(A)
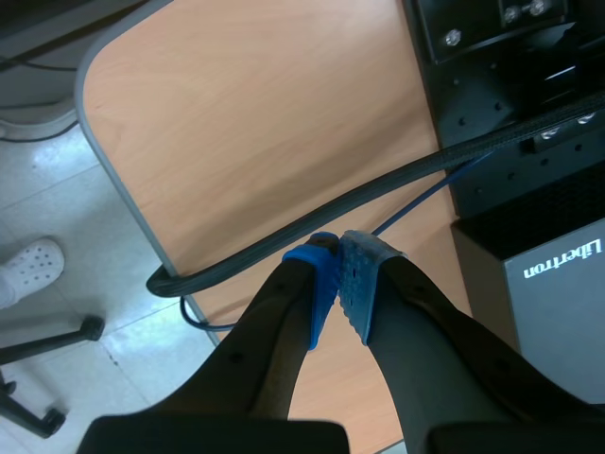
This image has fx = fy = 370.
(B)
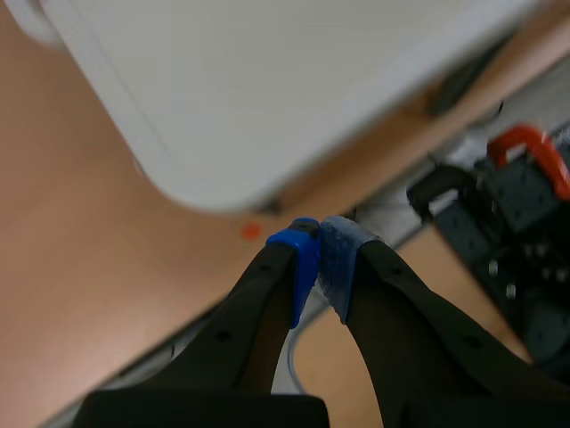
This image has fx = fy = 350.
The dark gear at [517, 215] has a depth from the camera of 380 millimeters.
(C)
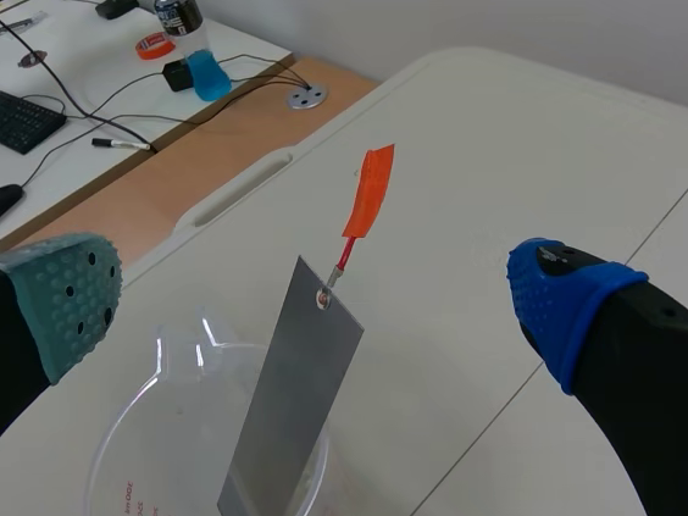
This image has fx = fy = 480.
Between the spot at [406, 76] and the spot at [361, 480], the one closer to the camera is the spot at [361, 480].
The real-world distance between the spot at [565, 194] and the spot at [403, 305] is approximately 147 millimeters.
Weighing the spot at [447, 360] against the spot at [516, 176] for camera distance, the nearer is the spot at [447, 360].
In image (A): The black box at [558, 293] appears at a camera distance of 274 millimeters.
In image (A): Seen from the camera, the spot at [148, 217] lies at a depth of 292 millimeters.
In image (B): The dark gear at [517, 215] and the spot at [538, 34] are 224 millimeters apart.
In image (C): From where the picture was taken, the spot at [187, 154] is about 838 millimeters away.
